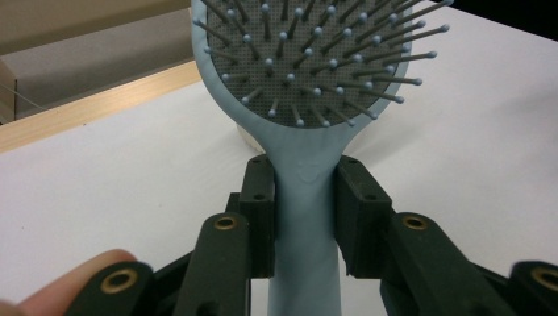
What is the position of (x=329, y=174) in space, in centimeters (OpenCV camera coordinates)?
(1.6, 0.5, 9.2)

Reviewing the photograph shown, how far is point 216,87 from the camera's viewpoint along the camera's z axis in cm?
8.5

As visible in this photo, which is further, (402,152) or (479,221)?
(402,152)

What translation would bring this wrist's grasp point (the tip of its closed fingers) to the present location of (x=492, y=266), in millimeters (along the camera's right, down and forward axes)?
(146, 71, 92)

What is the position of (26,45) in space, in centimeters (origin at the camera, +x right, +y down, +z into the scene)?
(-113.7, -51.0, 128.1)

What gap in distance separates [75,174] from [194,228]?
0.464 feet

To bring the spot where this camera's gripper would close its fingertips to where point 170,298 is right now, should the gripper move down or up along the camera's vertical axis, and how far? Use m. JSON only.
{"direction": "down", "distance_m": 0.024}

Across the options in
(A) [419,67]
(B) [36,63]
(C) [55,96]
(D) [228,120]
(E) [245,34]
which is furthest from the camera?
(B) [36,63]

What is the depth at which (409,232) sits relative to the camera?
0.217ft

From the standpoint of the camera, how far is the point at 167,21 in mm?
2335

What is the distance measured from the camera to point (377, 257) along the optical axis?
0.08m

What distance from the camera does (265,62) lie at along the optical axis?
0.08 m

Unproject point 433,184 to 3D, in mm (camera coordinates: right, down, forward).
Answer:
(139, 24, 256)

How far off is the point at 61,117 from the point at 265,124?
1.347 ft

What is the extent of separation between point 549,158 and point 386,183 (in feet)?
0.55

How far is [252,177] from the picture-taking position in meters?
0.09

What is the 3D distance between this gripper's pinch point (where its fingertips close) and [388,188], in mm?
166

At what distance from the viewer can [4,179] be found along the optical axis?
0.883 feet

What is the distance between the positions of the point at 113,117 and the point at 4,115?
1.62 m

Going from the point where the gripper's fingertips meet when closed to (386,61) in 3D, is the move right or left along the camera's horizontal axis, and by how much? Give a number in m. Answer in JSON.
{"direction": "right", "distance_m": 0.021}

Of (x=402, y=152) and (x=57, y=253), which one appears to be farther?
(x=402, y=152)

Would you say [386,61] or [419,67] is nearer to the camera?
[386,61]

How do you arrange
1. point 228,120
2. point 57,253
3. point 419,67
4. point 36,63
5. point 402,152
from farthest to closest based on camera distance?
point 36,63 > point 419,67 > point 228,120 > point 402,152 > point 57,253

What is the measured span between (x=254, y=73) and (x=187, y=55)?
2.06m

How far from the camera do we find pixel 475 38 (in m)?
0.44

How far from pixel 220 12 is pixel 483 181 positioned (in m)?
0.28

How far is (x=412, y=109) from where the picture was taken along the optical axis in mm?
328
